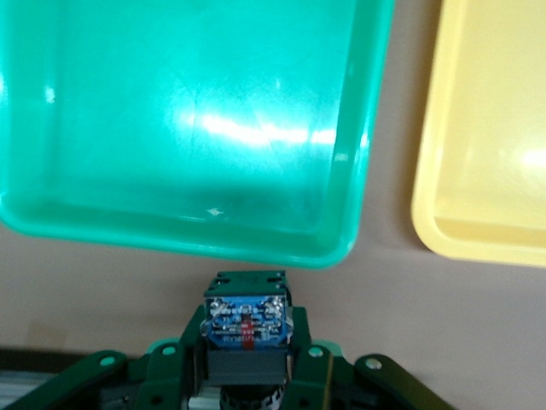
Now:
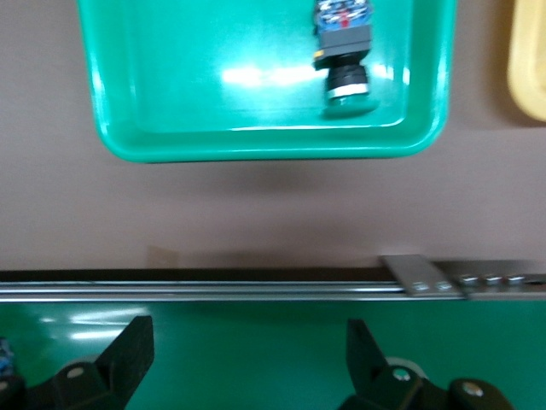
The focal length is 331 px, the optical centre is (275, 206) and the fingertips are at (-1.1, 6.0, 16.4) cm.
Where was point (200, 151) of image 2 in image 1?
[104, 236]
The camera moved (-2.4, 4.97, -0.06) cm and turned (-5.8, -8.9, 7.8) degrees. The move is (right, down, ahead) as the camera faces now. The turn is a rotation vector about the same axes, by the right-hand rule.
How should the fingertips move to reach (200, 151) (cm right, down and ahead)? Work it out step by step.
In image 1: (104, 236)
Lens distortion: small
With the camera's turn undone = (104, 236) rotated by (5.8, 8.9, -7.8) degrees = (169, 220)
Disparity in y = 220 - 151 = 69 px
Pixels from centre = 220 - 206 = 14 px
Depth = (focal length * move down - pixels from centre * move ahead) / disparity = (331 * 4.97 - 14 * (-0.06)) / 69 = (1645.07 - (-0.84)) / 69 = 1645.91 / 69 = 23.9 cm
Right of the camera = (x - centre x) * depth / focal length = (200 - 275) * 23.9 / 331 = -5.4 cm
Down from the camera = (y - centre y) * depth / focal length = (151 - 206) * 23.9 / 331 = -4.0 cm
Offset = (right, down, depth) - fingertips = (-5.4, -4.0, 23.9) - (-1.1, 6.0, 16.4) = (-4.3, -10.0, 7.5) cm
Would the fingertips close on that exact spot? no
